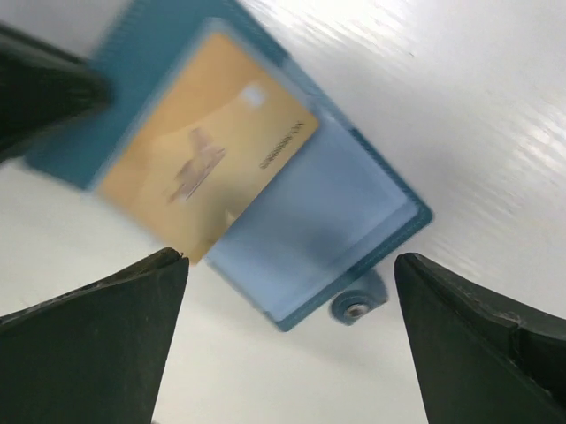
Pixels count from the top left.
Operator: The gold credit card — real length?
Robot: ~9 centimetres
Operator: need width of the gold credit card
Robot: ~6 centimetres
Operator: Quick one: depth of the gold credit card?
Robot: ~16 centimetres
